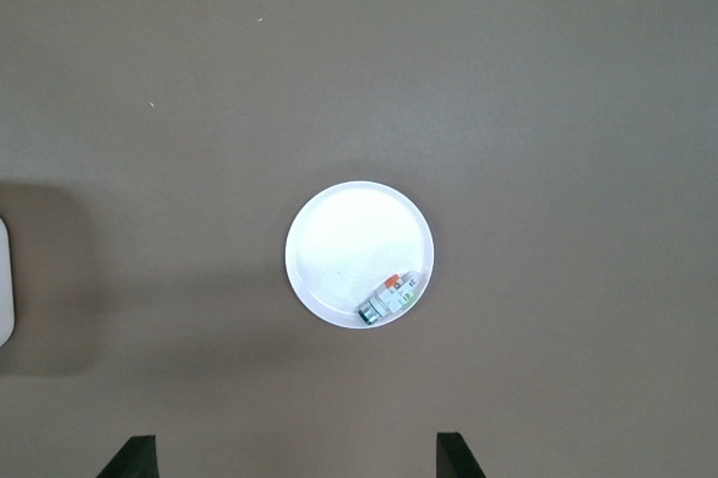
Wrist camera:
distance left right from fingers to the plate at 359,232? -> Right: 5.4 cm
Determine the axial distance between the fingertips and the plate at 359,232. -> 44.3 cm
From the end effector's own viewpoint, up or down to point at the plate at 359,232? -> Up
